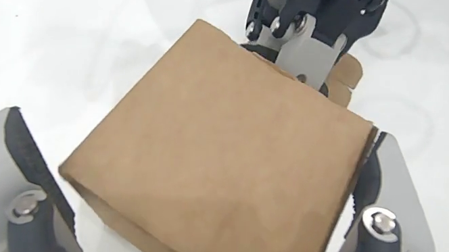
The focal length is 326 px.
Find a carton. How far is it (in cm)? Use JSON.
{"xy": [214, 175], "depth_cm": 10.3}
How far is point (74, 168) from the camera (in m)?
0.100
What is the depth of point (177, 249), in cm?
9.2
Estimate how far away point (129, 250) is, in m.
0.164
